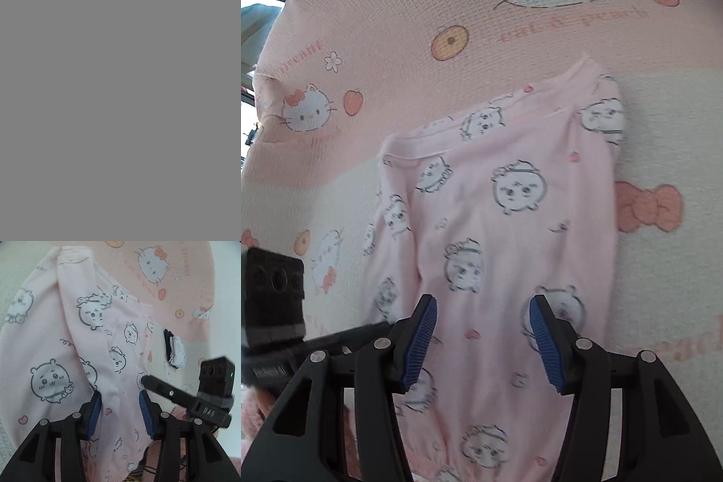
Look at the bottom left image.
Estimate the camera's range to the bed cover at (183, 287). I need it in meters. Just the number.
0.414
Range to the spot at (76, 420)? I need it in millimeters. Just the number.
70
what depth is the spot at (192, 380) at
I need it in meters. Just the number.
0.579
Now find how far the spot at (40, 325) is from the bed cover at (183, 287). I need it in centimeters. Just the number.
61.1
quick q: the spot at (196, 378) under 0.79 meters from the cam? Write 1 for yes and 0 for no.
1
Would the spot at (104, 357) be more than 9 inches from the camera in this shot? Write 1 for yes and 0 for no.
0
